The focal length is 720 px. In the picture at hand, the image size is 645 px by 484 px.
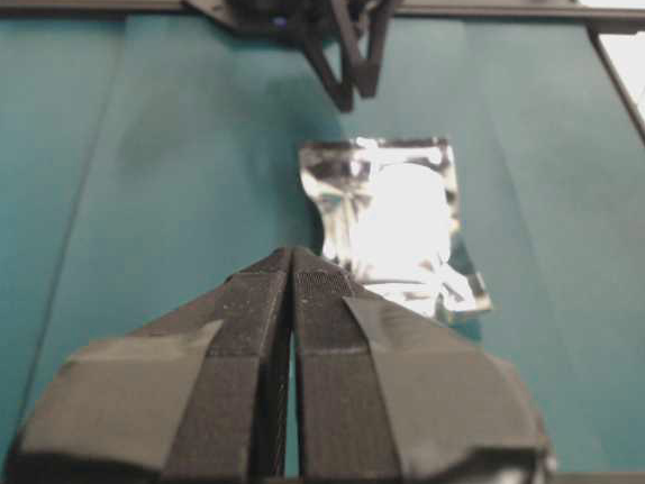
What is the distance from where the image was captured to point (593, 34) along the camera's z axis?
723 millimetres

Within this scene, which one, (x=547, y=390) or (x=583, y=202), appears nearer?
(x=547, y=390)

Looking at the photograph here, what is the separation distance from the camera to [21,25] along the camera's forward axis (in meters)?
0.707

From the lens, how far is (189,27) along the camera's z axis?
2.286ft

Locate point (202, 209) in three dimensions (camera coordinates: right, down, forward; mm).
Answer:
(-88, -24, 527)

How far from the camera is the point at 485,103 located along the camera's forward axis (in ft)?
2.059

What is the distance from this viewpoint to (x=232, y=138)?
0.583 meters

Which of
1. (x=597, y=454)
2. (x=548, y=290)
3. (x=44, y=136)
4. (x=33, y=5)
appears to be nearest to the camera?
(x=597, y=454)

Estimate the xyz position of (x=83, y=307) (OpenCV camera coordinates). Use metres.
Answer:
(-0.156, 0.043, 0.464)

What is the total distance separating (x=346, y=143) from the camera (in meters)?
0.562

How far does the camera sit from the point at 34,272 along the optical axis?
48.6 centimetres

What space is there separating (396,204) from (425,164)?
0.166 feet

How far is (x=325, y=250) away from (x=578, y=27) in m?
0.412

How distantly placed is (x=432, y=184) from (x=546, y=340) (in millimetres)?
149

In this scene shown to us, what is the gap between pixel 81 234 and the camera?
0.509m

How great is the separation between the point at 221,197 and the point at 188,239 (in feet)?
0.158

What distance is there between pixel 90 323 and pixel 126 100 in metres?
0.238

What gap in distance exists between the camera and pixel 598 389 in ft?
1.426

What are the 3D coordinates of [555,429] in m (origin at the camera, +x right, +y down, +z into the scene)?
(0.134, 0.108, 0.414)

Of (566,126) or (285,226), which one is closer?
(285,226)

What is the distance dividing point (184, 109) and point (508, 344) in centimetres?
33.3

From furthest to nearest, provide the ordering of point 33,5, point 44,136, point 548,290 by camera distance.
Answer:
point 33,5
point 44,136
point 548,290

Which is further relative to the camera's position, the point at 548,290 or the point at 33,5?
the point at 33,5
